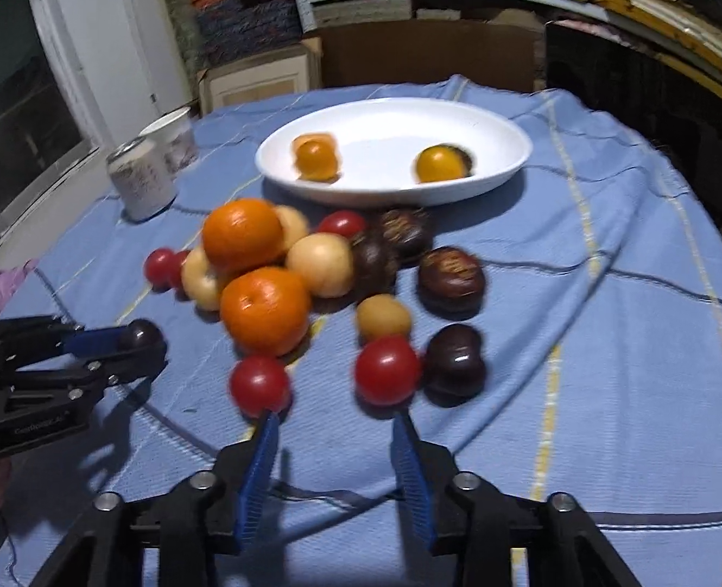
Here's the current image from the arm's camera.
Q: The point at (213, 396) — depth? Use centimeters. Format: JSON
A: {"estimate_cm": 16.1}
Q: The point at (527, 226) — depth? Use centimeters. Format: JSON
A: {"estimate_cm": 22.6}
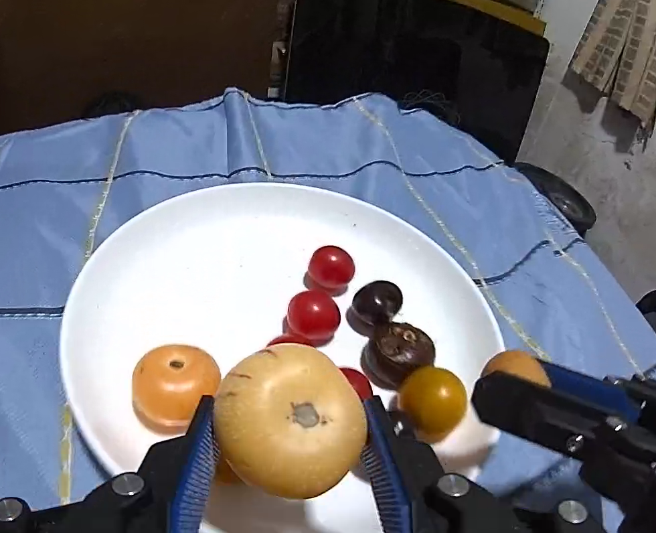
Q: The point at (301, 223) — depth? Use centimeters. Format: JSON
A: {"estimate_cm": 31.5}
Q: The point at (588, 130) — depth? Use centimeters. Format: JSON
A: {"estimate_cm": 129.0}
